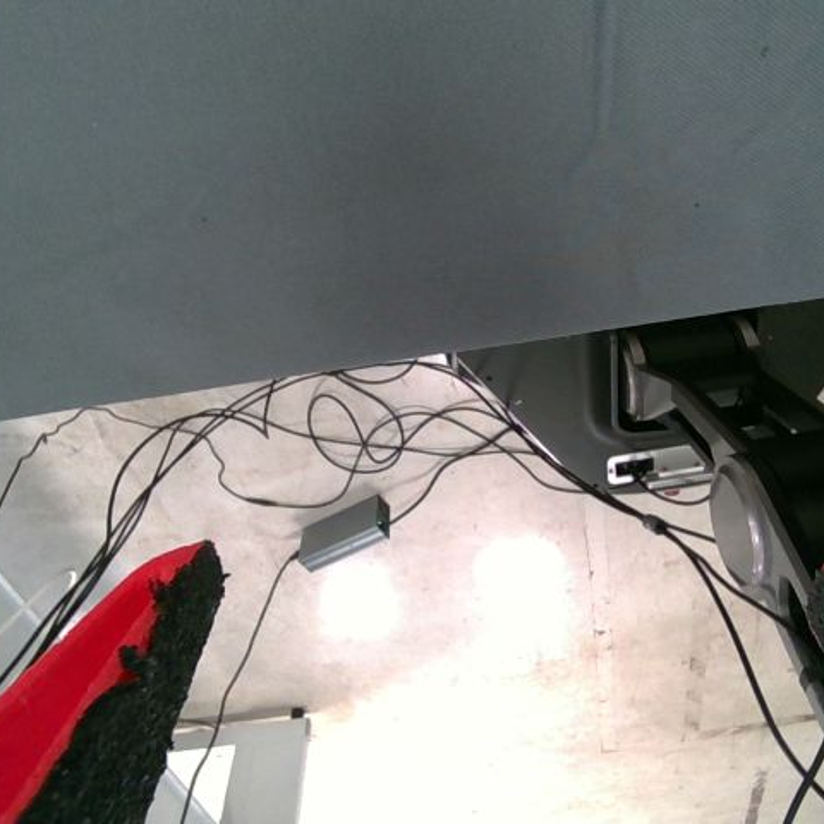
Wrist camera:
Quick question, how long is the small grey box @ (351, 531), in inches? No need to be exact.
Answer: 8
